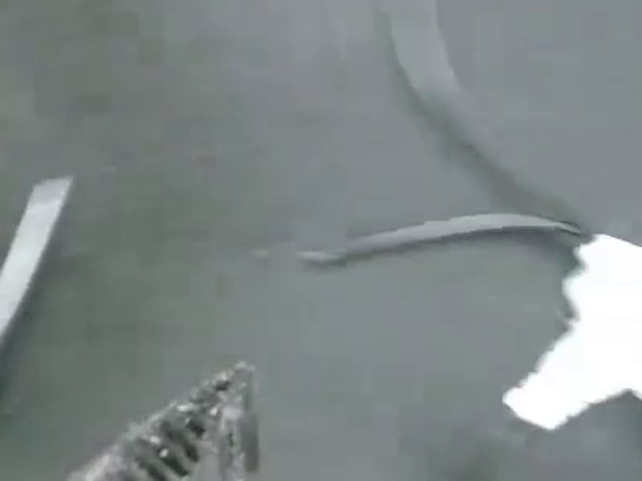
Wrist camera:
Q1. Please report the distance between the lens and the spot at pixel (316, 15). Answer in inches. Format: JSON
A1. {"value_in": 9.5}

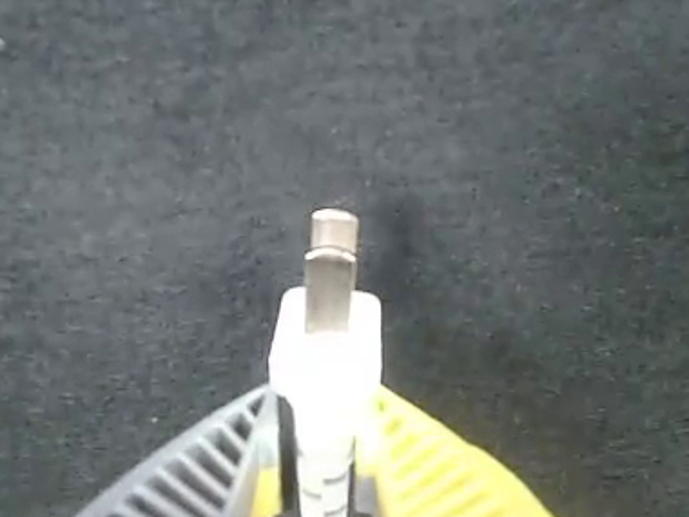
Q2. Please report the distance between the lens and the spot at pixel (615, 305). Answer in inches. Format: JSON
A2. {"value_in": 6.0}

